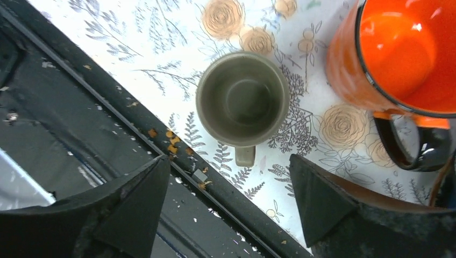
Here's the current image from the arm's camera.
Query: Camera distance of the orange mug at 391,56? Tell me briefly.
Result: About 0.187 meters from the camera.
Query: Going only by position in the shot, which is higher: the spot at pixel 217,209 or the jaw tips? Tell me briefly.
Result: In the shot, the jaw tips appear higher than the spot at pixel 217,209.
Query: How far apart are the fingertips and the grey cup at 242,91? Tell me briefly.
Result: Looks like 0.080 meters.
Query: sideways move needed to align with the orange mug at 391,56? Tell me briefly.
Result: Maybe 0.132 meters right.
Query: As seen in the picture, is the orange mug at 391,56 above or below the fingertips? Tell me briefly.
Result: In the picture, the orange mug at 391,56 is above the fingertips.
